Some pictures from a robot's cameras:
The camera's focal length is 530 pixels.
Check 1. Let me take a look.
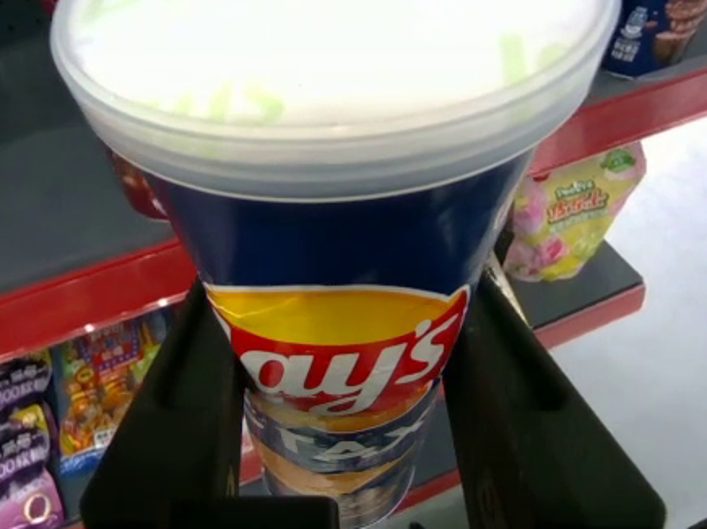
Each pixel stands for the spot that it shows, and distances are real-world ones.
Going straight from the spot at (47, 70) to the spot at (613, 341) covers 1.4 m.
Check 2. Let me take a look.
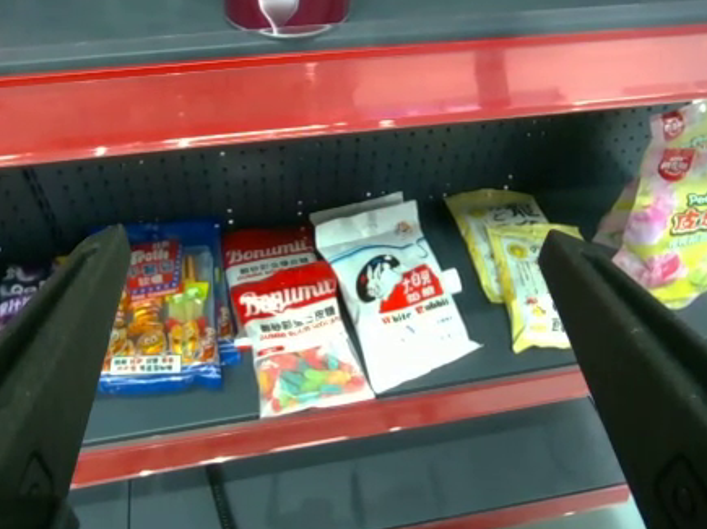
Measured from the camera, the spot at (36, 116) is 0.2 m away.
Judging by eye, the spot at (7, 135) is 0.2 m from the camera.
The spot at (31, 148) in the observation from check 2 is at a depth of 0.2 m.
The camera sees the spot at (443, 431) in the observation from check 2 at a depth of 1.0 m.
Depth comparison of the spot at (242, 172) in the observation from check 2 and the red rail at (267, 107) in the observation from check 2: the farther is the spot at (242, 172) in the observation from check 2.
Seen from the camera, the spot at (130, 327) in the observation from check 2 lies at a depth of 0.6 m.
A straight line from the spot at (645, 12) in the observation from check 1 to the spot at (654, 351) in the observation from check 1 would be 1.2 m long.
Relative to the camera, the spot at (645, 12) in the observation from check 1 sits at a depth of 0.4 m.
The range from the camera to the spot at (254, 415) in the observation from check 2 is 0.6 m.
